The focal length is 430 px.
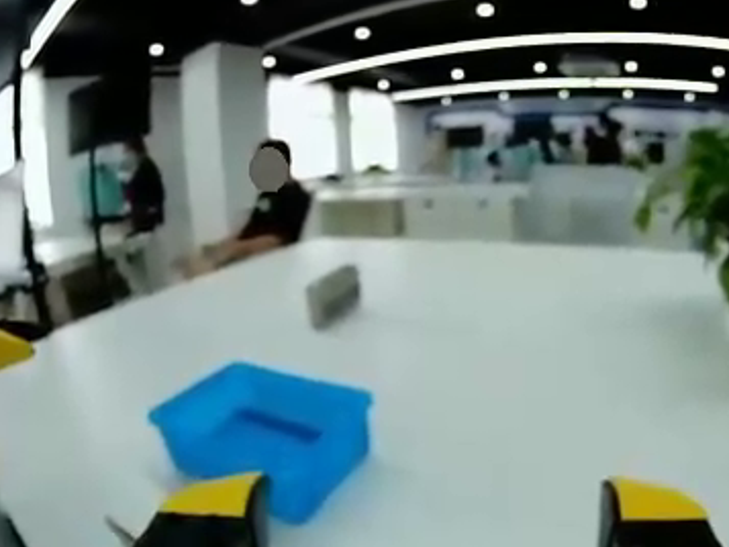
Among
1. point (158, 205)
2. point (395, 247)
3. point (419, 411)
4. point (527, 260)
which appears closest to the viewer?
point (419, 411)

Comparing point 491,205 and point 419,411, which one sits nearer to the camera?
point 419,411

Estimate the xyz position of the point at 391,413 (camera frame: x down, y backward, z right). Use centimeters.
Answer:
(13.6, -40.6, 2.3)

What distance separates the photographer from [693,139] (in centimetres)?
41.9

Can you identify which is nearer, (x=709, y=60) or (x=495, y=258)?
(x=495, y=258)

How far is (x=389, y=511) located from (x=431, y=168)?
18.415ft

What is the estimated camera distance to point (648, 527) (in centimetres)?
6.5

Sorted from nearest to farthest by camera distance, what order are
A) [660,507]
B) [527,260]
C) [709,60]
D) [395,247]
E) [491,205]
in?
[660,507] < [527,260] < [395,247] < [491,205] < [709,60]

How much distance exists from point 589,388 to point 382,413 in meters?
0.21

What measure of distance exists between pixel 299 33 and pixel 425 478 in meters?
4.57

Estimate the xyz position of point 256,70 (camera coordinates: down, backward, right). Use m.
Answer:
(-2.039, -3.974, -1.161)

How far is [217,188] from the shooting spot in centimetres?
389.1

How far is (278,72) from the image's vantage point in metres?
5.02

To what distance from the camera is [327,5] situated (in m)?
3.49

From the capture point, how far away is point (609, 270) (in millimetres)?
783

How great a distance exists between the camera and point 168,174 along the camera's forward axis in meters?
4.31

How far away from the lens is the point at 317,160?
221.31 inches

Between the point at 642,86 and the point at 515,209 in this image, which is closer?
the point at 515,209

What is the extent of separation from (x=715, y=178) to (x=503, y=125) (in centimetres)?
515.0

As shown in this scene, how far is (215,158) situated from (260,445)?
388.5 centimetres

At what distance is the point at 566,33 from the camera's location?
3796mm

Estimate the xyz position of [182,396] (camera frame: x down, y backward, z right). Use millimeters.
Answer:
(111, -363, -170)

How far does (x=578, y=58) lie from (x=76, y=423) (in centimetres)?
555.7
